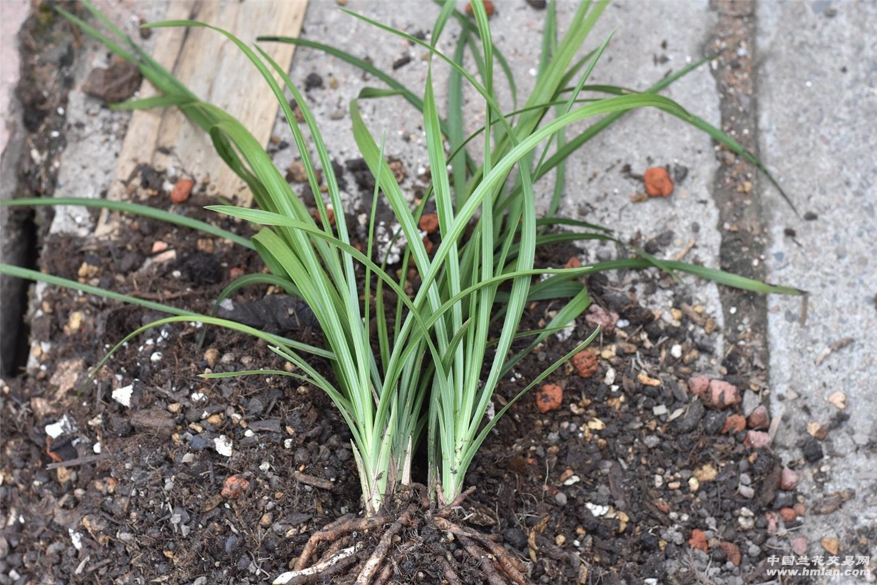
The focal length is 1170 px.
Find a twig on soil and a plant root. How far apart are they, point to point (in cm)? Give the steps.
Twig on soil: pixel (78, 461), depth: about 65.5 cm
Plant root: pixel (336, 534), depth: about 58.4 cm
Gap in the image plane: about 15.2 cm
Depth gap = 65.5 - 58.4 = 7.1 cm
Distance = sqrt(gap in the image plane^2 + depth gap^2) = sqrt(15.2^2 + 7.1^2) = 16.8 cm
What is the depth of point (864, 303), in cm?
73.0
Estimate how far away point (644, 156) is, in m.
0.757
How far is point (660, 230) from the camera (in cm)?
73.7
